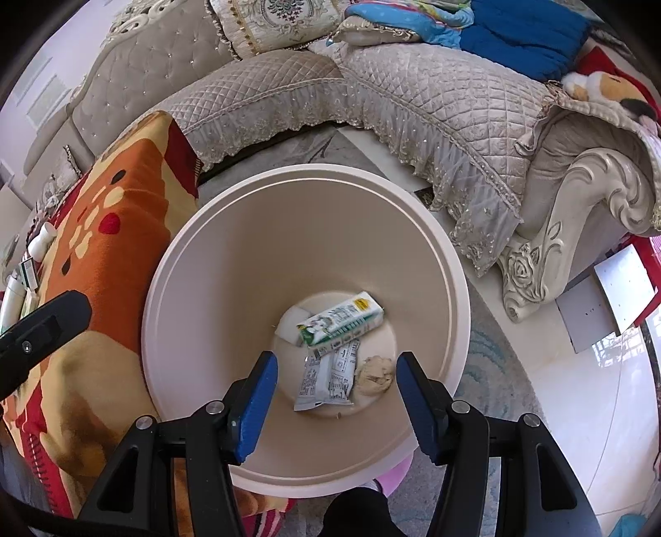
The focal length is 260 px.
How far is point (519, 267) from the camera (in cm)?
41.0
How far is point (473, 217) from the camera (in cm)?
42.9
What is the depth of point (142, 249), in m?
0.197
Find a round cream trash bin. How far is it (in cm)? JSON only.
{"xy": [310, 236], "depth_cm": 28.5}
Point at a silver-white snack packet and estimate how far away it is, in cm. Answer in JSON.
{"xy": [326, 383], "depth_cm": 35.2}
